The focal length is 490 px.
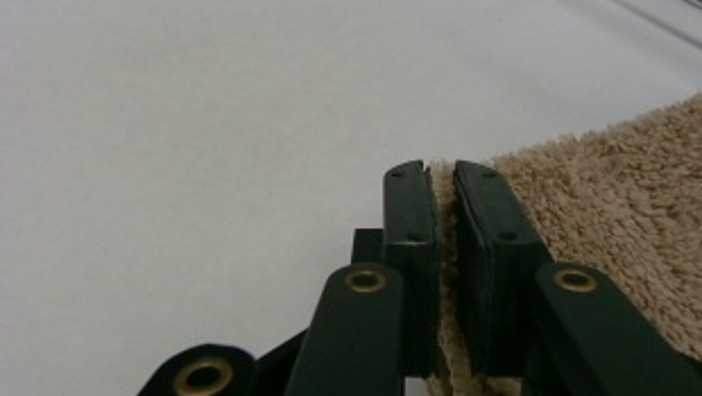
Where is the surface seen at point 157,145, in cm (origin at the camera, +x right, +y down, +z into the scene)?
(-7.0, -1.9, 18.5)

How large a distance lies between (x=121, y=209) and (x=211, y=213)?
0.032 metres

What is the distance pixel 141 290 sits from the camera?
156 mm

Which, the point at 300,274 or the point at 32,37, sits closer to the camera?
the point at 300,274

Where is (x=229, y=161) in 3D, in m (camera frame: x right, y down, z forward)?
(-0.042, -0.013, 0.177)

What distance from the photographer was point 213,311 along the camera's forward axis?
14.9 centimetres

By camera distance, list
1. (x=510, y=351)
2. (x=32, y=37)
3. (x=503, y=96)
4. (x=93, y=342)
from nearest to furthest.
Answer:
1. (x=510, y=351)
2. (x=93, y=342)
3. (x=503, y=96)
4. (x=32, y=37)

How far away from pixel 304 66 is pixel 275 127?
0.032 metres

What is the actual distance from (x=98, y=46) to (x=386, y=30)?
12.5 cm

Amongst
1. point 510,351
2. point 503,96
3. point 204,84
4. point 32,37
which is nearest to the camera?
point 510,351

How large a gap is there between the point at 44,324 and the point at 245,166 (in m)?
0.075

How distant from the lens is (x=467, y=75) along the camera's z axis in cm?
18.3

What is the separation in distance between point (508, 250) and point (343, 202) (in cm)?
9.6

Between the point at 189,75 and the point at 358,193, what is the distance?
0.092 meters

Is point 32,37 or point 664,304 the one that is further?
point 32,37

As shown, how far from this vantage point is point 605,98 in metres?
0.169

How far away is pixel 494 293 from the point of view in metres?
0.070

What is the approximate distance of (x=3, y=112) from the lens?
0.205 m

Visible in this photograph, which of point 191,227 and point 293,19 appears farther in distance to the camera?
point 293,19

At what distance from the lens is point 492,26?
0.195 m

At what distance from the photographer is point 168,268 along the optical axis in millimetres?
159

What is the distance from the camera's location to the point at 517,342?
7.1cm

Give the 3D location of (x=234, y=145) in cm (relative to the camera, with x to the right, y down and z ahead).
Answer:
(-4.1, -1.9, 18.0)
